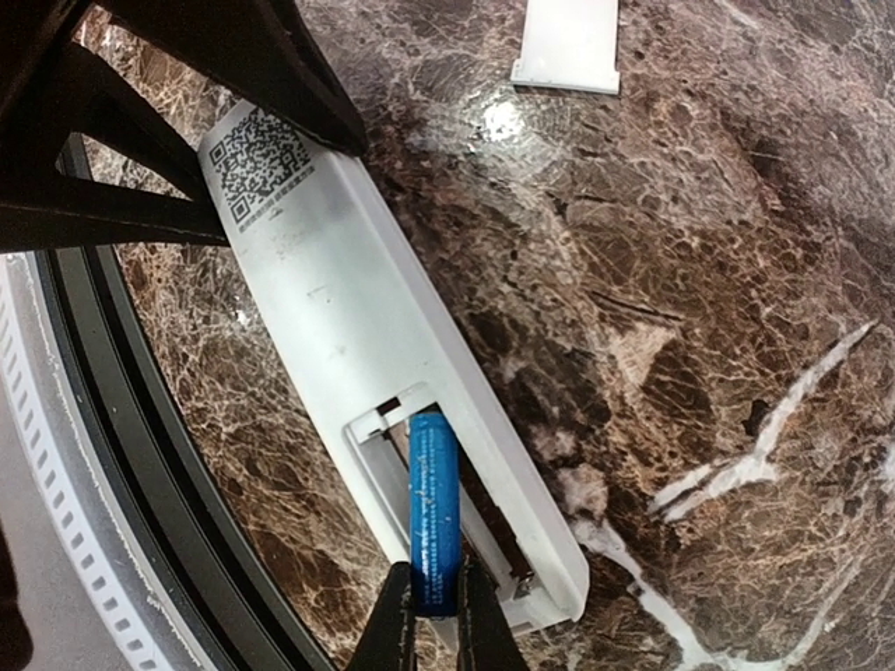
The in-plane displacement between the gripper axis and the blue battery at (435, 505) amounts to 0.000 m to the left and 0.018 m up.
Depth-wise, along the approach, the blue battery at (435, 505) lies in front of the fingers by 0.005 m.
